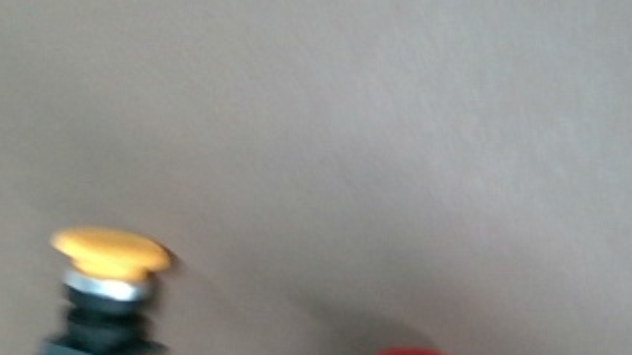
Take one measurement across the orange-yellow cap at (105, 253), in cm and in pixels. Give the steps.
Real size: about 4.2 cm
Endpoints: (52, 246), (172, 263)
Apparent size = sqrt((172 - 52)^2 + (263 - 246)^2) = 121 px
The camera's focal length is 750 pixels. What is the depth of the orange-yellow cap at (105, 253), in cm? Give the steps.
Distance from the camera = focal length * real size / apparent size = 750 * 4.2 / 121 = 26.0 cm
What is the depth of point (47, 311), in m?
0.301
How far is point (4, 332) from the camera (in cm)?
30.5
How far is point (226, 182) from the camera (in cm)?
28.4
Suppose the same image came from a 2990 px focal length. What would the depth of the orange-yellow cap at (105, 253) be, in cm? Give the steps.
Distance from the camera = focal length * real size / apparent size = 2990 * 4.2 / 121 = 103.8 cm
